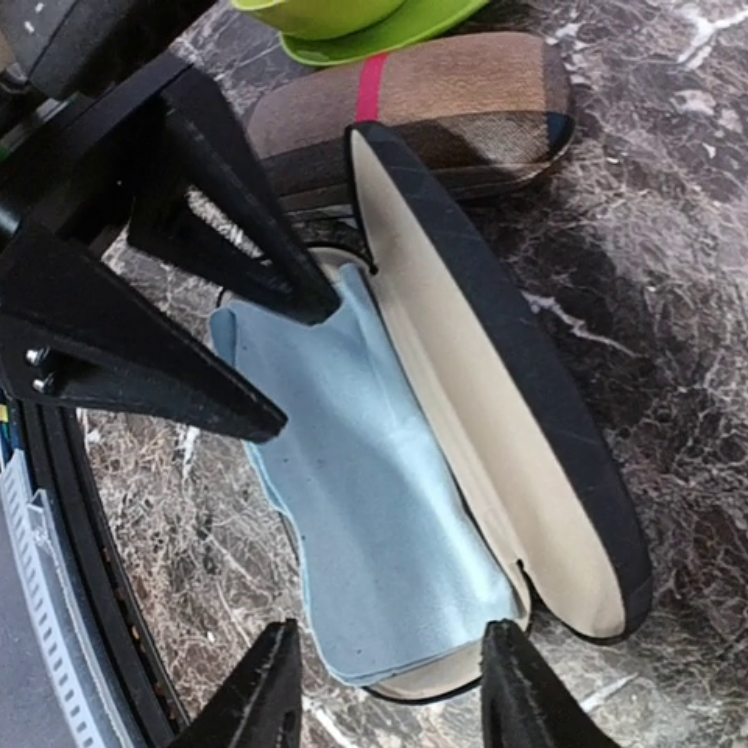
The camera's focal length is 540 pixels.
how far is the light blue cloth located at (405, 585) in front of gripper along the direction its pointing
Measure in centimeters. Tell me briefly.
The light blue cloth: 4.7 centimetres.
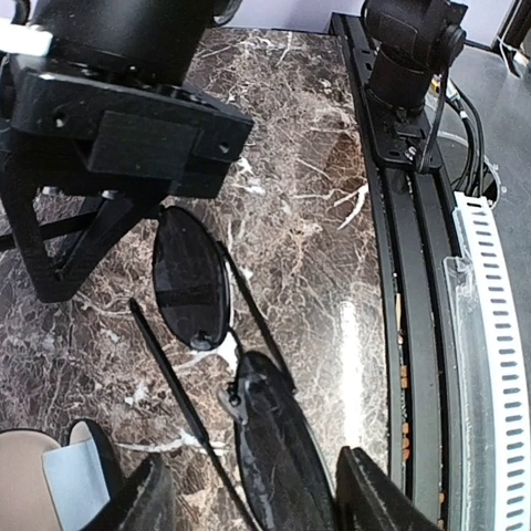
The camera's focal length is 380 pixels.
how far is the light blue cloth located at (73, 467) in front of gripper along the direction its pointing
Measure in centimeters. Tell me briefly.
The light blue cloth located at (73, 467): 6.9 centimetres.
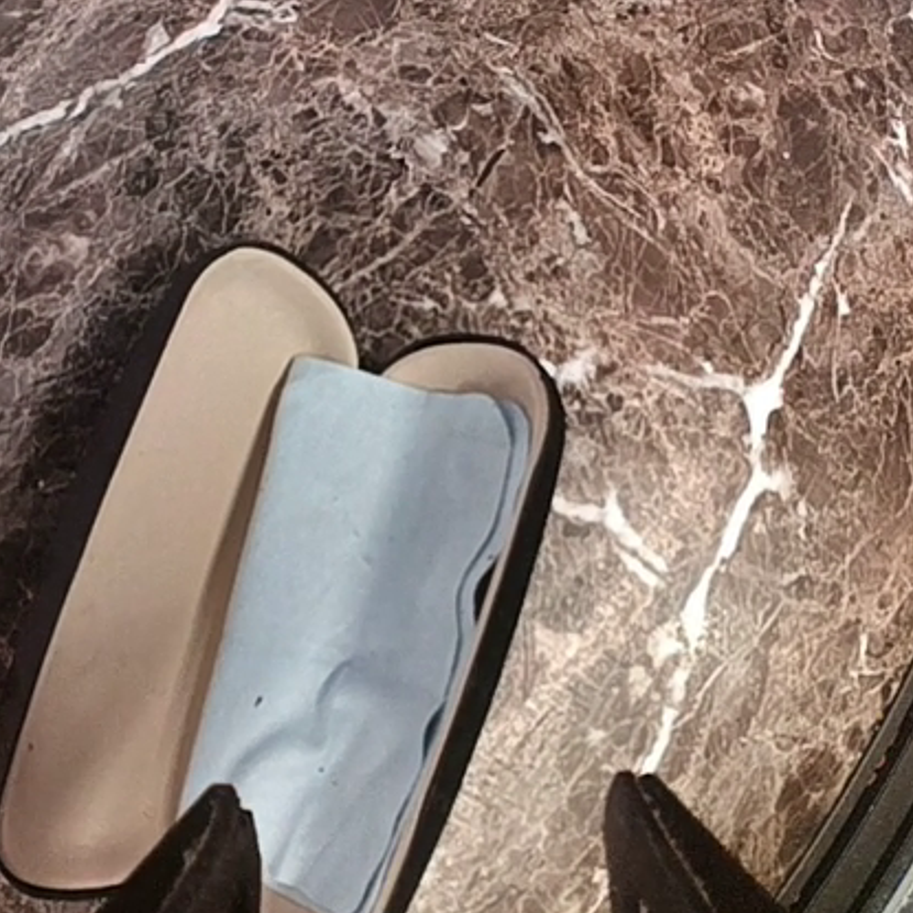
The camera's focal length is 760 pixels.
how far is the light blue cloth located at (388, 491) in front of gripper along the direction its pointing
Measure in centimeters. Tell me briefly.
The light blue cloth: 10.1 centimetres.
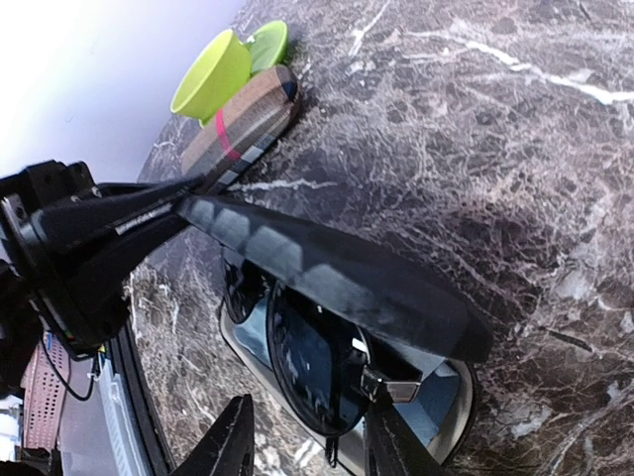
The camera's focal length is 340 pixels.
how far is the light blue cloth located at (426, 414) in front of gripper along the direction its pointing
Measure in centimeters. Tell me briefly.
The light blue cloth located at (426, 414): 0.7 centimetres.
